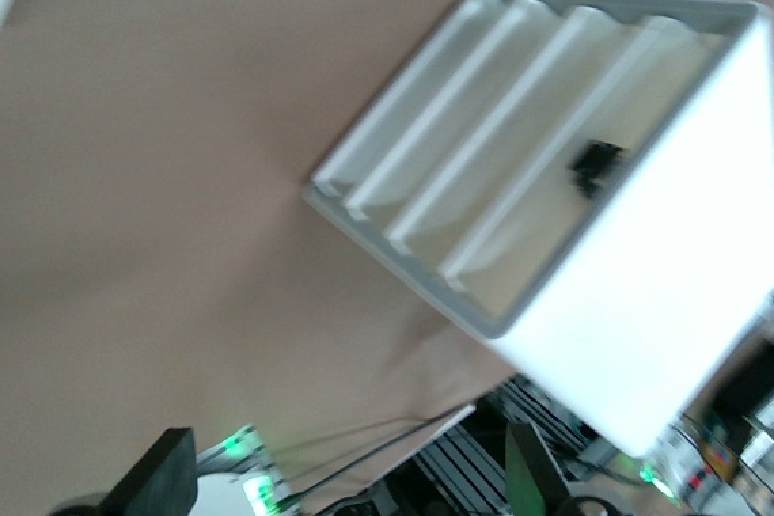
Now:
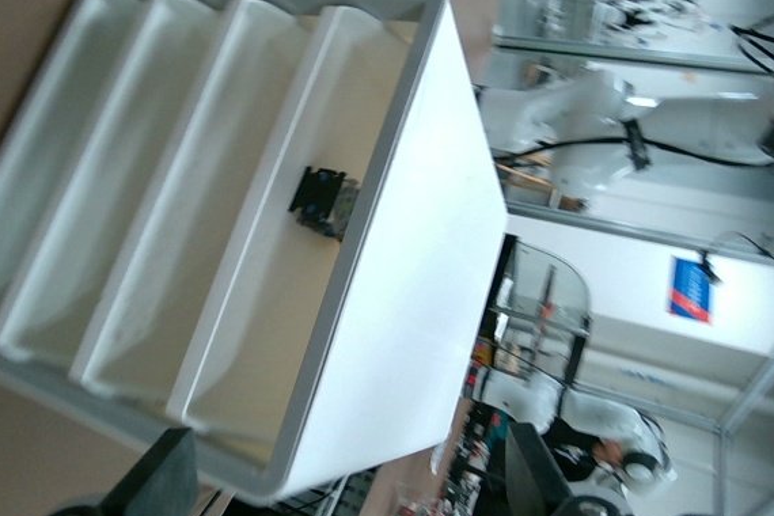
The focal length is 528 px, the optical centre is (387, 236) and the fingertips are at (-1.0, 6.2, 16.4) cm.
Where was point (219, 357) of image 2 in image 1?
[484, 250]
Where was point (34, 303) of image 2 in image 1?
[376, 191]
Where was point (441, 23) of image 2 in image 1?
[750, 36]
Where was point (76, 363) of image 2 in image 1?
[388, 227]
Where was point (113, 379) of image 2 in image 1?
[408, 246]
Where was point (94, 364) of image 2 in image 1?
[399, 232]
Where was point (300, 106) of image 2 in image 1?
[599, 90]
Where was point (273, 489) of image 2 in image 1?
[496, 335]
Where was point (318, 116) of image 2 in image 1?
[613, 100]
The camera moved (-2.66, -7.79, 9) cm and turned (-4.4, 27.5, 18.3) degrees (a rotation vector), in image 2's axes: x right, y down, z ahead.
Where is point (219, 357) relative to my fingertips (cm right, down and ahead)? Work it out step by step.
In image 1: (484, 250)
Lens distortion: small
Without the rotation = (484, 250) rotated by (4.4, -27.5, -18.3) degrees = (222, 219)
Parallax in y = 219 - 357 = -138 px
Pixels from centre = 219 - 236 = -17 px
Depth = (focal length · move down - pixels from centre · move ahead) / parallax = (528 · (-7.79) - (-17) · 9) / (-138) = (-4113.12 - (-153)) / (-138) = -3960.12 / (-138) = 28.7 cm
Right of the camera = (x - centre x) · depth / focal length = (219 - 387) · 28.7 / 528 = -9.1 cm
Down from the camera = (y - centre y) · depth / focal length = (357 - 236) · 28.7 / 528 = 6.6 cm
From the fingertips = (right, down, depth) - fingertips = (-9.1, 6.6, 28.7) - (-1.0, 6.2, 16.4) = (-8.1, 0.4, 12.3) cm
Would the fingertips close on that exact spot? no
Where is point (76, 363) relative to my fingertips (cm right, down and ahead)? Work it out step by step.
In image 1: (388, 227)
Lens distortion: small
Without the rotation = (388, 227) rotated by (4.4, -27.5, -18.3) degrees = (107, 227)
Parallax in y = 227 - 363 = -136 px
Pixels from centre = 227 - 236 = -9 px
Depth = (focal length · move down - pixels from centre · move ahead) / parallax = (528 · (-7.79) - (-9) · 9) / (-136) = (-4113.12 - (-81)) / (-136) = -4032.12 / (-136) = 29.6 cm
Right of the camera ≈ -17.6 cm
Down from the camera ≈ 7.2 cm
From the fingertips = (right, down, depth) - fingertips = (-17.6, 7.2, 29.6) - (-1.0, 6.2, 16.4) = (-16.6, 1.0, 13.2) cm
Would the fingertips close on that exact spot? no
